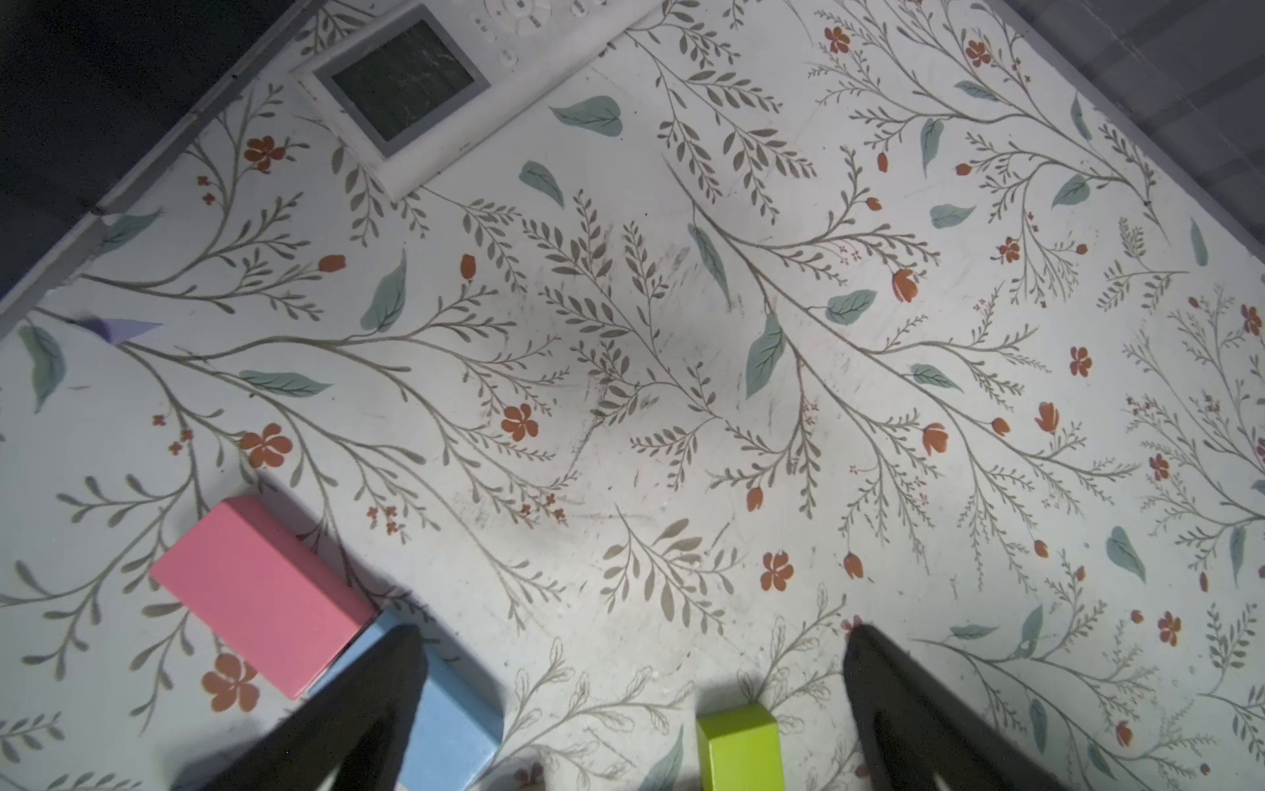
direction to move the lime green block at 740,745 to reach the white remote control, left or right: left
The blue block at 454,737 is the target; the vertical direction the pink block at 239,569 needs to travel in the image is down.
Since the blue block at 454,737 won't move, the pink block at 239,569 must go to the right in the image to meet it.
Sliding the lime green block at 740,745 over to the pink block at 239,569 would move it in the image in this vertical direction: up.
